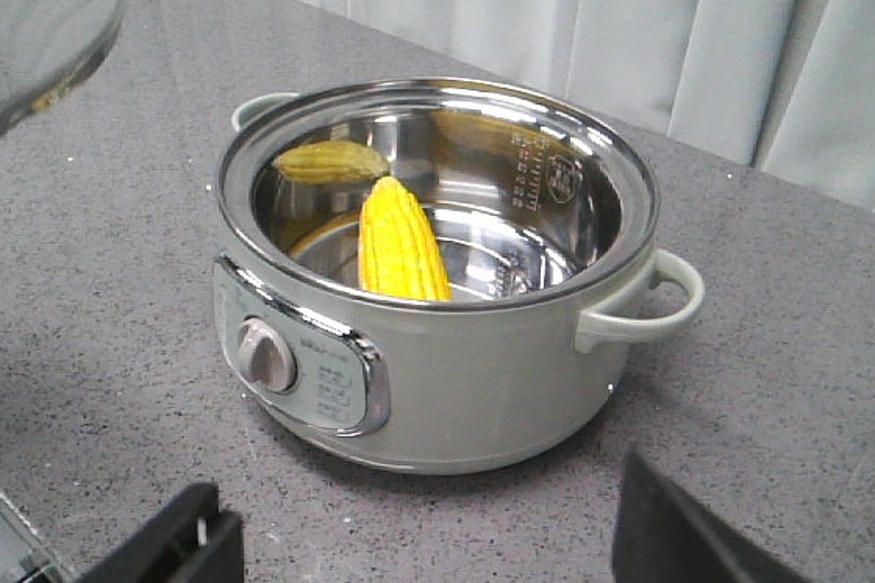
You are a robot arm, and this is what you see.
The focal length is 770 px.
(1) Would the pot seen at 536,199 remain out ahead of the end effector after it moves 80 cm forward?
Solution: No.
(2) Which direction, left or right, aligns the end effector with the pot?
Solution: right
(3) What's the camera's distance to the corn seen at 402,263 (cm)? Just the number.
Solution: 42.8
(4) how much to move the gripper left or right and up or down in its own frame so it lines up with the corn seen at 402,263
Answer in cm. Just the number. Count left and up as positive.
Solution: (+0.9, -4.8)
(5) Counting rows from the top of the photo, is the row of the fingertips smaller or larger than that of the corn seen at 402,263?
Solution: Larger.
